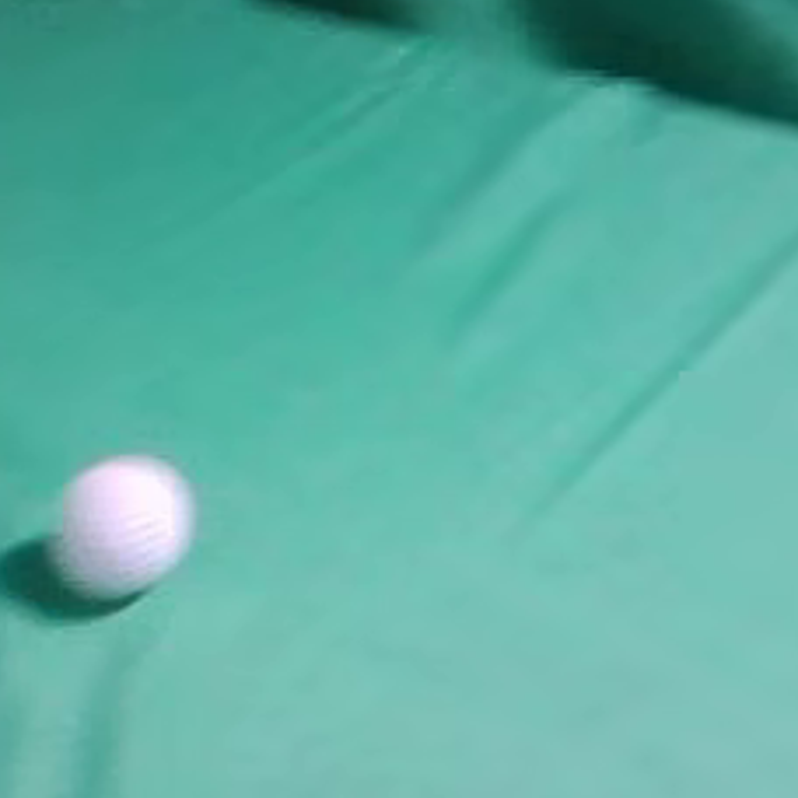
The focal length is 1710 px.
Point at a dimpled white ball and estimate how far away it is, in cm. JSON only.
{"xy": [127, 512], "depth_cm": 50.0}
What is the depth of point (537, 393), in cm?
59.6
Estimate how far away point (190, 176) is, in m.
0.750
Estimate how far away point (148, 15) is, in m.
0.903
